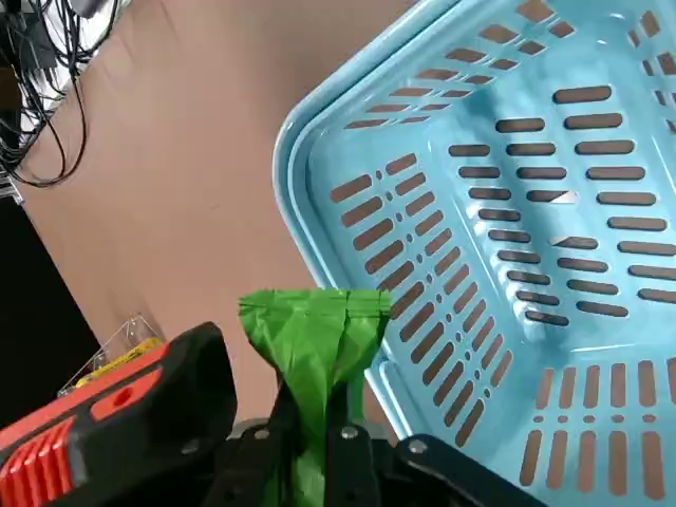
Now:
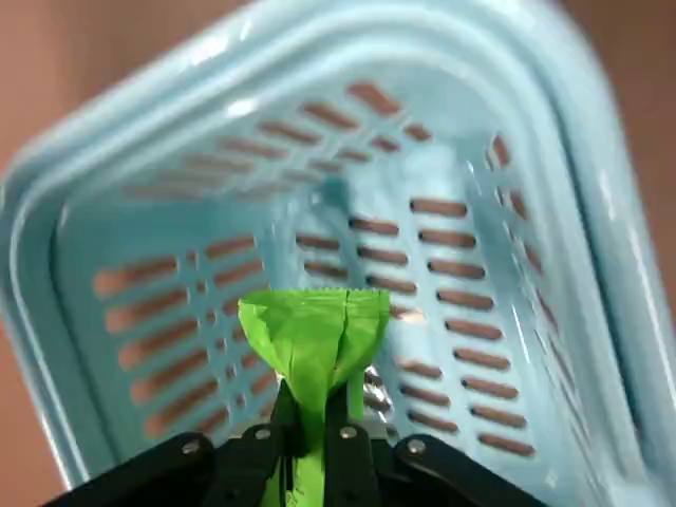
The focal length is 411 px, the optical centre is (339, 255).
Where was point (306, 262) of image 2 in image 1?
[460, 168]
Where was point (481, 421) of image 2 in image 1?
[641, 280]
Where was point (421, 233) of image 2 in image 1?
[567, 123]
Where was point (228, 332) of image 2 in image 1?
[413, 229]
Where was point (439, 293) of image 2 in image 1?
[589, 172]
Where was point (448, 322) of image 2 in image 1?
[600, 197]
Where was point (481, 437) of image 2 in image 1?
[641, 294]
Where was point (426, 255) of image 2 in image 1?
[572, 141]
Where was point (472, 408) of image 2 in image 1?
[631, 269]
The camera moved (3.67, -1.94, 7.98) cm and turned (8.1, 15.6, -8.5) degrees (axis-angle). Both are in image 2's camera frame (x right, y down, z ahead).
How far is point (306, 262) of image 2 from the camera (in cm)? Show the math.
Match in image 1: (460, 168)
Lens distortion: small
Without the rotation = (460, 168) rotated by (-8.1, -15.6, 8.5) degrees = (351, 239)
Parallax in x = 351 - 306 = 45 px
Pixels from centre = 351 - 339 = 12 px
Depth = (focal length · move right - pixels from centre · move ahead) / parallax = (411 · 3.67 - 12 · 7.98) / 45 = (1508.37 - 95.76) / 45 = 1412.61 / 45 = 31.4 cm
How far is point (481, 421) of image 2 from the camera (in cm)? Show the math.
Match in image 1: (641, 280)
Lens distortion: small
Without the rotation = (641, 280) rotated by (-8.1, -15.6, 8.5) degrees = (490, 364)
Parallax in y = 364 - 421 = -57 px
Pixels from centre = 364 - 255 = 109 px
Depth = (focal length · move down - pixels from centre · move ahead) / parallax = (411 · (-1.94) - 109 · 7.98) / (-57) = (-797.34 - 869.82) / (-57) = -1667.16 / (-57) = 29.2 cm
